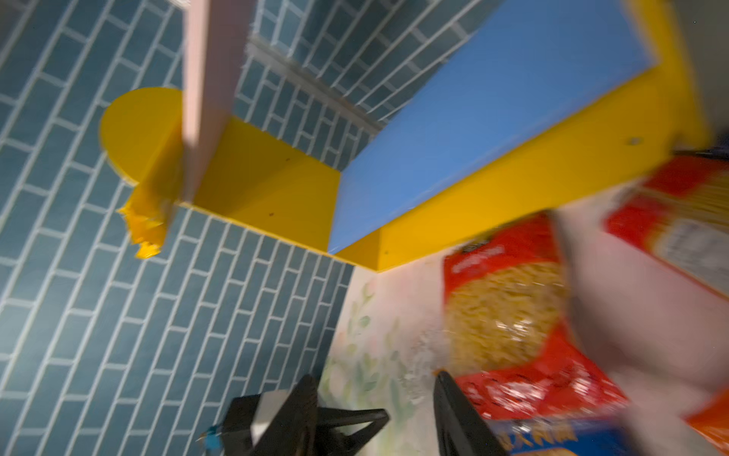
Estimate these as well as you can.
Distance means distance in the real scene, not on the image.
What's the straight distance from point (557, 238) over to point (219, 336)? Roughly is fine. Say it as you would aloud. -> Seven hundred ten millimetres.
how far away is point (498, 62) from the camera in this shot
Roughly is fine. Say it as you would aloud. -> Two hundred ninety-five millimetres.
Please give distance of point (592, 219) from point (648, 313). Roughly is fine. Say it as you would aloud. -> One hundred four millimetres.
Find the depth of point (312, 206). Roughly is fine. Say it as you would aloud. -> Five hundred fifty-eight millimetres.
